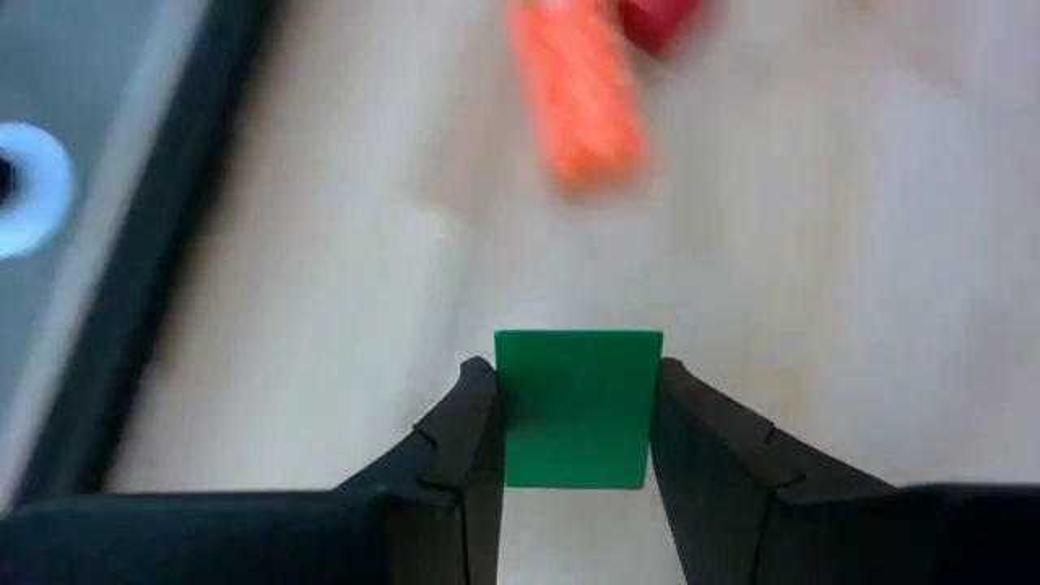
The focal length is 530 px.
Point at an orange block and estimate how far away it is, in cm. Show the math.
Location: (569, 46)
Opposite edges: (528, 99), (630, 72)
Size in the image = √((630 - 528)² + (99 - 72)²) = 106 px
Physical size ≈ 3.4 cm
Distance = focal length · physical size / size in the image = 530 · 3.4 / 106 = 17.0 cm
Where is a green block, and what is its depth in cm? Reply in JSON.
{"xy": [576, 374], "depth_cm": 9.6}
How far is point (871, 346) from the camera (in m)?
0.171
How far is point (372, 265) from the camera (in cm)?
18.4
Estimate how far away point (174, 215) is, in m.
0.177
